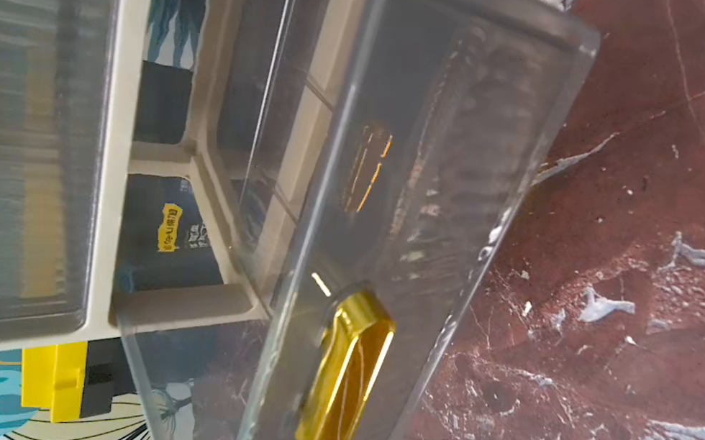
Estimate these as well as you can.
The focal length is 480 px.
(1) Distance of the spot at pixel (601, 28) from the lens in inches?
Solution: Its depth is about 7.5 in.
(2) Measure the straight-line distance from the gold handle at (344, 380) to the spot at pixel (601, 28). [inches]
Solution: Somewhere around 6.7 in.
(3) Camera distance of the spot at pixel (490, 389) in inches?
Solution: Somewhere near 9.5 in.
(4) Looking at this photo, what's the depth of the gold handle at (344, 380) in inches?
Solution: About 4.6 in from the camera.
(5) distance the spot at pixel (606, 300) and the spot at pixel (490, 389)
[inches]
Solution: Estimated: 3.2 in.
